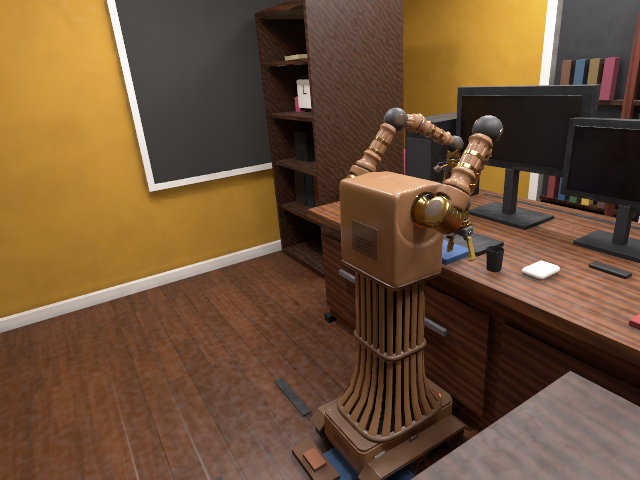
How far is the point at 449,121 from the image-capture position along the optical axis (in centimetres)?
244.5

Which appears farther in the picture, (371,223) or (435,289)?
(435,289)

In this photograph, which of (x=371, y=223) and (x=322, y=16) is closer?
(x=371, y=223)

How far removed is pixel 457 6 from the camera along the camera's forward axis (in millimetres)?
3690

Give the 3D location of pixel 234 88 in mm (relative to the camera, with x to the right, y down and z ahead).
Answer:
(-704, -1247, 3578)

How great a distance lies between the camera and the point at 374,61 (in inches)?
125.69

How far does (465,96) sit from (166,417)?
2294 millimetres

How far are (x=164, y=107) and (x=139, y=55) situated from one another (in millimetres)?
388

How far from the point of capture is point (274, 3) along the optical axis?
3.56 metres

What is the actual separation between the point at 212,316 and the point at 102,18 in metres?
2.21

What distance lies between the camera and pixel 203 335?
114.60 inches

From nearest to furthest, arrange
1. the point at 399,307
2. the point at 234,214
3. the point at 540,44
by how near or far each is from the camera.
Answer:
the point at 399,307 < the point at 540,44 < the point at 234,214

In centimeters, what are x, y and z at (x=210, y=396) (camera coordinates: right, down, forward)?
(-59.1, 84.5, 234.5)

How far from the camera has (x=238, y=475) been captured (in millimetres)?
1867

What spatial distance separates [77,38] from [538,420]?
3426mm

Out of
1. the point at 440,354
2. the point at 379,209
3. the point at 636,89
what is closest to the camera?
the point at 379,209

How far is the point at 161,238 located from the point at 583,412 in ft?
10.80

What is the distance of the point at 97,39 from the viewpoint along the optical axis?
3029 mm

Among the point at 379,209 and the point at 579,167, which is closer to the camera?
the point at 379,209

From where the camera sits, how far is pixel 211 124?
3559 millimetres

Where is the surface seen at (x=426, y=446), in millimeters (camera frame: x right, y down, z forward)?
(434, 842, 1772)

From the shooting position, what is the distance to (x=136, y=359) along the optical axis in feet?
8.90

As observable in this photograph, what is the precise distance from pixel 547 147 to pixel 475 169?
855 millimetres
